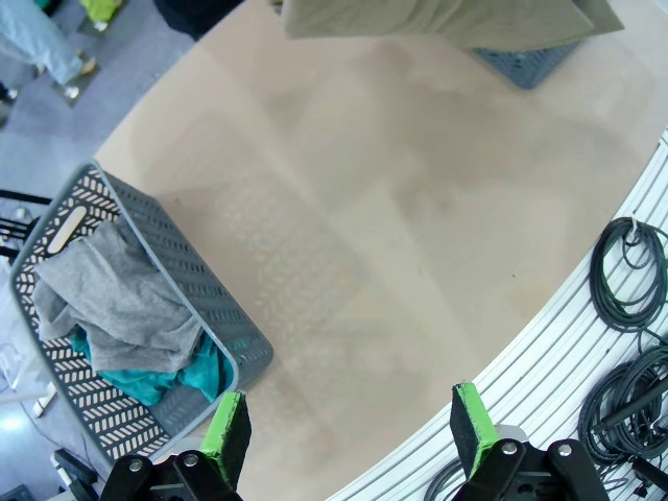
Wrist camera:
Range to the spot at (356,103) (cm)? 43.7 centimeters
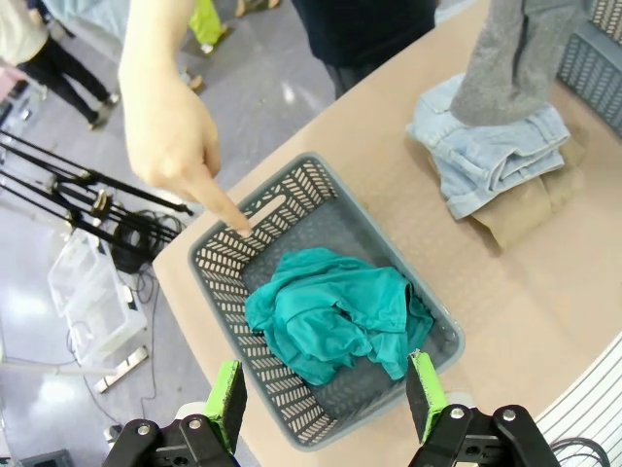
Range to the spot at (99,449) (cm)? 160.2 centimeters
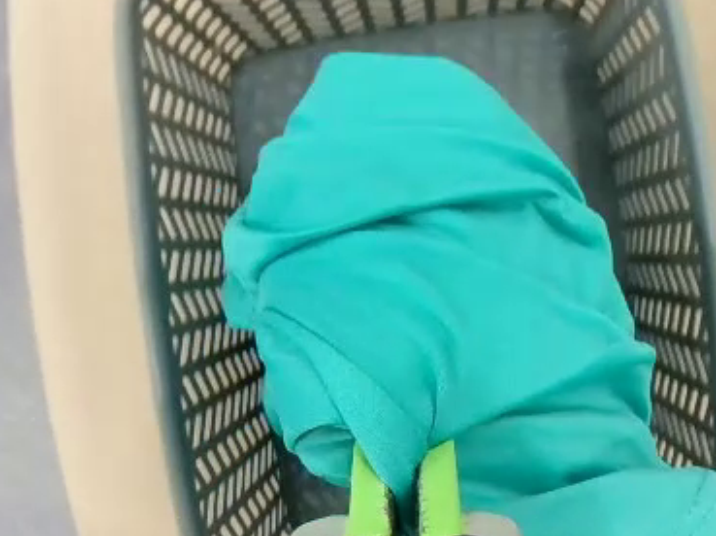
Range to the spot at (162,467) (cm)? 40.3 centimeters
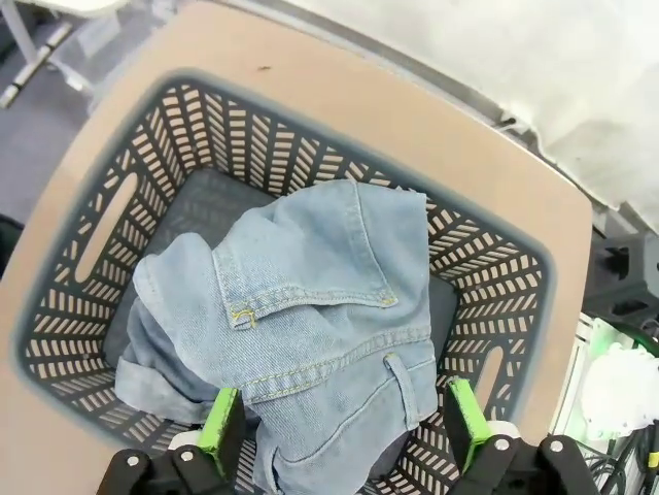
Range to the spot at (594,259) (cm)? 131.9 centimeters
